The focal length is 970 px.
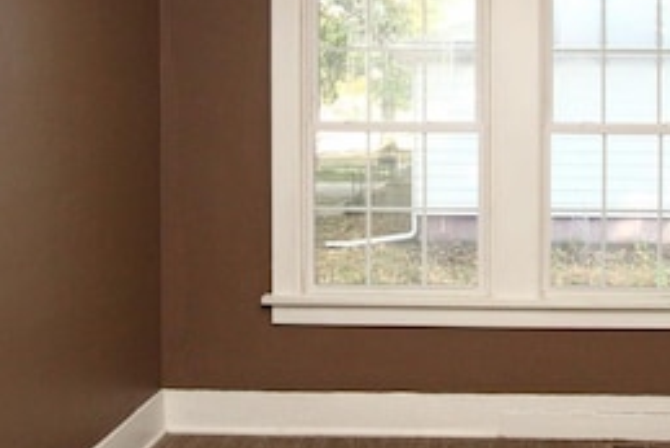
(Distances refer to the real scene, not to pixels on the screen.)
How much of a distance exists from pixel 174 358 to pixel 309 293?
2.19ft

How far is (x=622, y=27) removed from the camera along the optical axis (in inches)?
167

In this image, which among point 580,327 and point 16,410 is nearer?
point 16,410

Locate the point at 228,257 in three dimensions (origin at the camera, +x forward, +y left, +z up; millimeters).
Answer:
(4328, 473, -148)

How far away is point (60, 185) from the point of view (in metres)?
3.17

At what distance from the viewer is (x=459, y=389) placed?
4.29 m

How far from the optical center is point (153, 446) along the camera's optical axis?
410 cm

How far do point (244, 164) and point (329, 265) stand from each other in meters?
0.59

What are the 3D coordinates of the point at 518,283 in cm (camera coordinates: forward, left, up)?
(425, -80, -26)

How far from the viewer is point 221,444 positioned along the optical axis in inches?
163

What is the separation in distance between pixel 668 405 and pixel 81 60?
2.83m

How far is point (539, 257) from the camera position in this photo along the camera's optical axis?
14.0ft

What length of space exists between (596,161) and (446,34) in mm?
859

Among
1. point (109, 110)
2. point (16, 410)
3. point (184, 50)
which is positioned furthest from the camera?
point (184, 50)

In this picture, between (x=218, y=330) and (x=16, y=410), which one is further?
(x=218, y=330)

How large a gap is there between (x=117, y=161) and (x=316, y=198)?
980 mm

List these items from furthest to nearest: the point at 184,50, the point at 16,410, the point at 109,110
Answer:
1. the point at 184,50
2. the point at 109,110
3. the point at 16,410

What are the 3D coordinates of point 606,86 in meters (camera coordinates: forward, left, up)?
(4.25, -1.19, 0.60)

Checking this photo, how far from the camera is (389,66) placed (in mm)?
4288

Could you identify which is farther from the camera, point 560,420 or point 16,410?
point 560,420

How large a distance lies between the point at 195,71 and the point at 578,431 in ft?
7.49

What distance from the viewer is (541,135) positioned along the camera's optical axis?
13.9ft

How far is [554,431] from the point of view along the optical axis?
4218 mm
